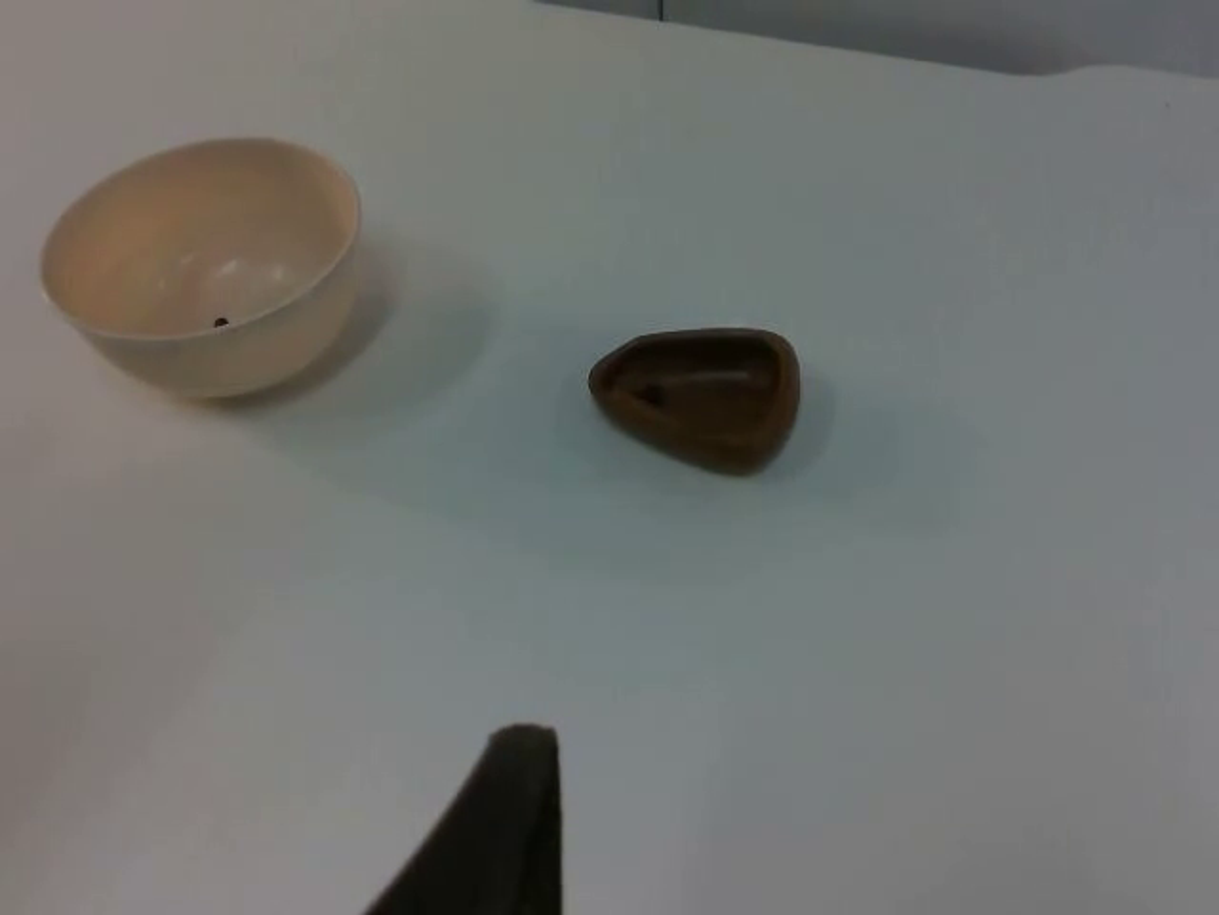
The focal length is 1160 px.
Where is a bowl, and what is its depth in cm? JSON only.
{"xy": [204, 265], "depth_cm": 60.3}
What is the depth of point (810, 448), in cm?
51.8
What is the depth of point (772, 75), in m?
0.72
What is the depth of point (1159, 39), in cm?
68.4
